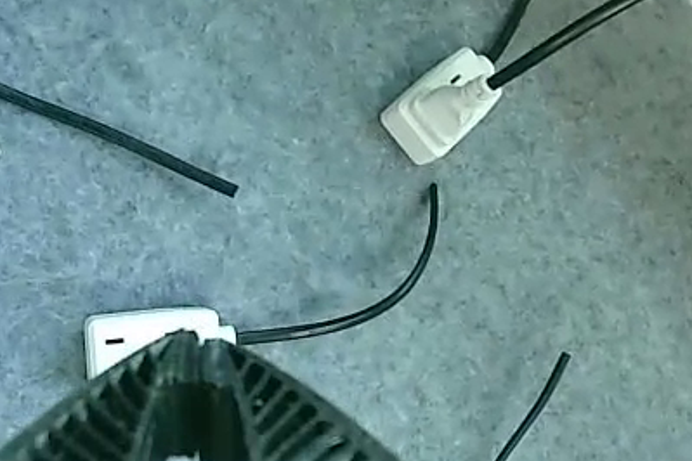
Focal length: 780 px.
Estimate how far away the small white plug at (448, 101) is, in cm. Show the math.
Physical size ≈ 6.0 cm
Endpoints: (400, 145), (492, 62)
Apparent size = sqrt((492 - 400)^2 + (145 - 62)^2) = 124 px
Depth = focal length * physical size / apparent size = 780 * 6.0 / 124 = 37.7 cm
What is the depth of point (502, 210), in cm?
39.4
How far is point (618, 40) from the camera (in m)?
0.433
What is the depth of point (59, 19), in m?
0.334
